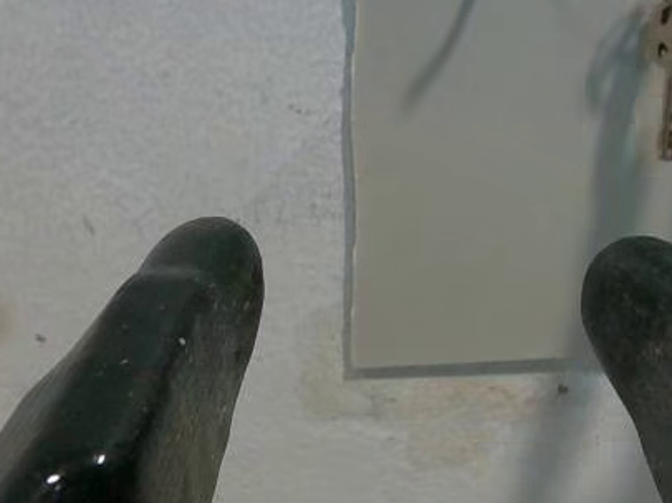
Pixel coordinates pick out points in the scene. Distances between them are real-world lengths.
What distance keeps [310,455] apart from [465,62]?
7.39 inches

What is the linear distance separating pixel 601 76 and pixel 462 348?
125mm

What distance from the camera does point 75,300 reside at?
0.923ft

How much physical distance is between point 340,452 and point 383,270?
94mm

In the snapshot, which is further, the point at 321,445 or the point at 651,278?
the point at 321,445

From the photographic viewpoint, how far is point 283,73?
9.65 inches

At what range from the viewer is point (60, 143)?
0.837 ft

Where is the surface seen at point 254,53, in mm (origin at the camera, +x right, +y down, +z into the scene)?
(-30, -72, 242)

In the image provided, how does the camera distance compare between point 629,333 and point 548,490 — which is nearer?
point 629,333

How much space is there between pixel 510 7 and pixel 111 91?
14.8 cm

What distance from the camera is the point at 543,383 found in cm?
30.0

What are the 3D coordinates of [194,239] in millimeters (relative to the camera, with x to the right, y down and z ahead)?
(-20, -2, 95)

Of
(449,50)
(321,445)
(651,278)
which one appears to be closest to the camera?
(651,278)

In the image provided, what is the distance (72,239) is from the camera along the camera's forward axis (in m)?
0.271

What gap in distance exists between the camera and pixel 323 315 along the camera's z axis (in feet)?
0.931

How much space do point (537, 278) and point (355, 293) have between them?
0.248 feet

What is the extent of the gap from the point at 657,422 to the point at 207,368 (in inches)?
2.19

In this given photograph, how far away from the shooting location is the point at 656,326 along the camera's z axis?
0.082 metres

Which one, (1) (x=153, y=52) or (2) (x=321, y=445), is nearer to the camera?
(1) (x=153, y=52)

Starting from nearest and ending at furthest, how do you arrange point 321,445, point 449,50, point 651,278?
point 651,278, point 449,50, point 321,445

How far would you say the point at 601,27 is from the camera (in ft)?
0.762

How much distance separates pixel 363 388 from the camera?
29.9 cm

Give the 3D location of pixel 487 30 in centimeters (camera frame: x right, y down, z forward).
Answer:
(5.4, -7.9, 23.5)
